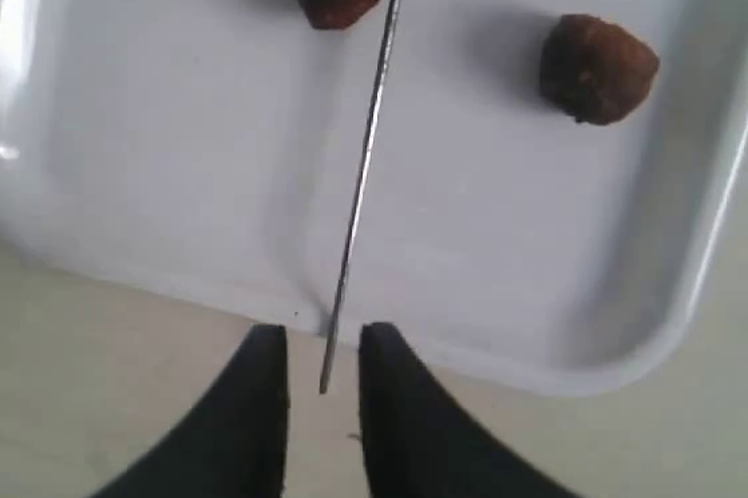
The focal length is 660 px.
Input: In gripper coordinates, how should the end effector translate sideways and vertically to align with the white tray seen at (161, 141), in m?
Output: Left by 0.044 m / up by 0.022 m.
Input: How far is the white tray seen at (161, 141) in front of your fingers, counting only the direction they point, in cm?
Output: 7.5 cm.
